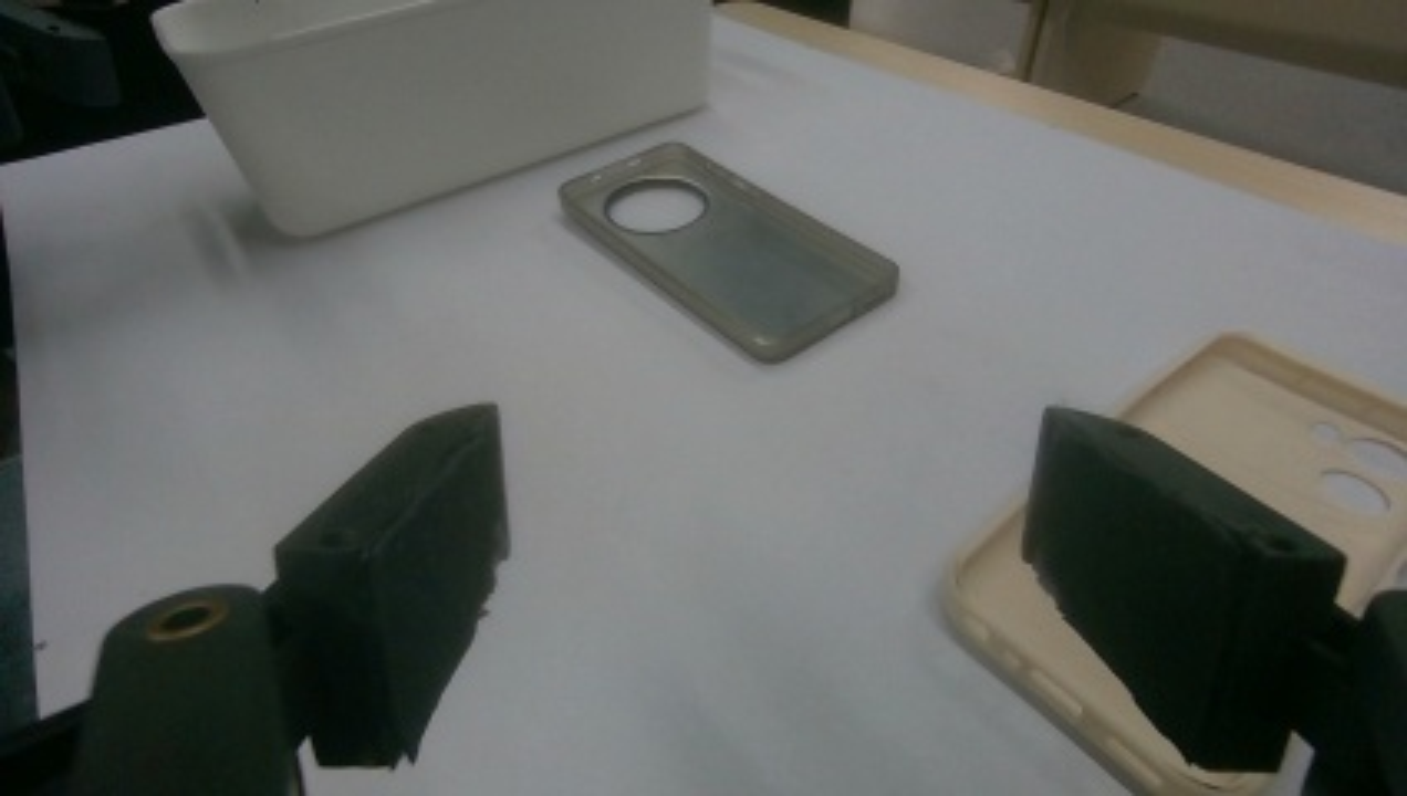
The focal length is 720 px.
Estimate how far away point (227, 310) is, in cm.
32.4
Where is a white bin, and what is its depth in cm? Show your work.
Position in the image: (379, 101)
Edge pixels: (210, 117), (665, 117)
Size in the image = 665 - 210 = 455 px
True size ~ 23.2 cm
Depth = focal length * true size / size in the image = 720 * 23.2 / 455 = 36.7 cm
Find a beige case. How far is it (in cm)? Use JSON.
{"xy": [1295, 432], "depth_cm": 23.8}
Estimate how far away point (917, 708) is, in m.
0.182
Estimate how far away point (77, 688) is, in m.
0.199
